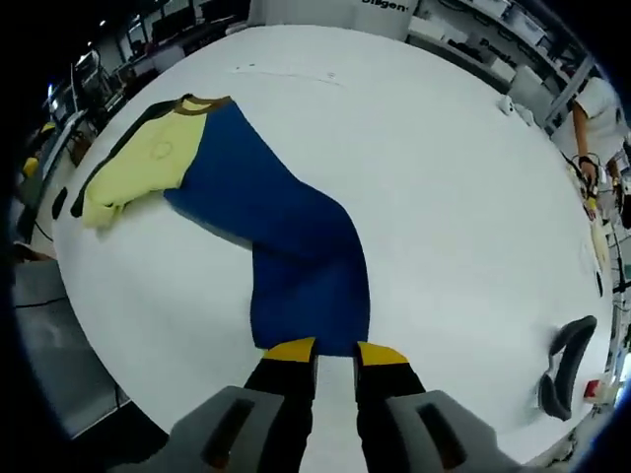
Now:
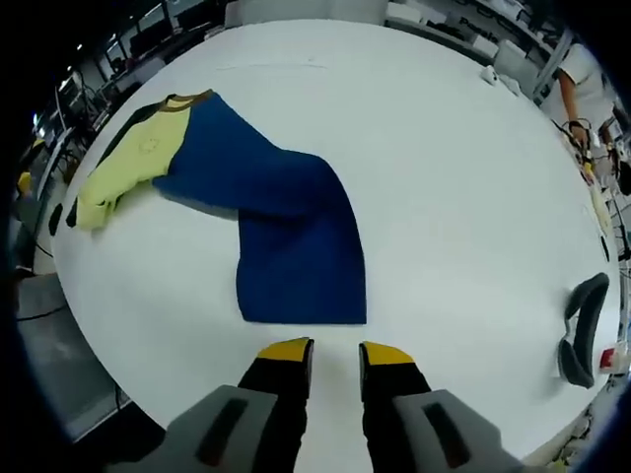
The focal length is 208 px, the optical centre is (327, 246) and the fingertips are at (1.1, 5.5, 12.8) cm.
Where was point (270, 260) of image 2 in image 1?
[283, 293]
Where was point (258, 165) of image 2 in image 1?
[273, 195]
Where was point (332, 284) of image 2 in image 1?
[339, 318]
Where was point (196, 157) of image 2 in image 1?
[210, 173]
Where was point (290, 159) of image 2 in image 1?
[306, 194]
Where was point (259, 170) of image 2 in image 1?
[275, 202]
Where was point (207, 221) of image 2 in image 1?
[219, 244]
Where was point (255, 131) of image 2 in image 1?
[272, 154]
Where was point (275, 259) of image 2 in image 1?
[287, 293]
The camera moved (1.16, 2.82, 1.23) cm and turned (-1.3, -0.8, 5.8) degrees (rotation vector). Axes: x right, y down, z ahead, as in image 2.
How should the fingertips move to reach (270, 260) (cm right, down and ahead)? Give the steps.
Match in image 1: (283, 293)
Lens distortion: small
Corrected for the turn = (283, 293) rotated by (1.3, 0.8, -5.8) degrees = (291, 292)
Disparity in y = 292 - 260 = 32 px
Pixels from centre = 292 - 246 = 46 px
Depth = (focal length * move down - pixels from centre * move ahead) / disparity = (208 * 2.82 - 46 * 1.23) / 32 = (586.56 - 56.58) / 32 = 529.98 / 32 = 16.6 cm
Right of the camera ≈ -4.7 cm
Down from the camera ≈ 1.2 cm
Offset = (right, down, depth) - fingertips = (-4.7, 1.2, 16.6) - (1.1, 5.5, 12.8) = (-5.8, -4.3, 3.8) cm
Is that point where the fingertips would close? no
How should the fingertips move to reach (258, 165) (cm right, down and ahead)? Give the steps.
Match in image 1: (273, 195)
Lens distortion: too large to triangulate
Estimated depth ≈ 18.0 cm
Right of the camera ≈ -6.6 cm
Down from the camera ≈ -7.8 cm
Offset = (right, down, depth) - fingertips = (-6.6, -7.8, 18.0) - (1.1, 5.5, 12.8) = (-7.7, -13.3, 5.2) cm
Is that point where the fingertips would close? no
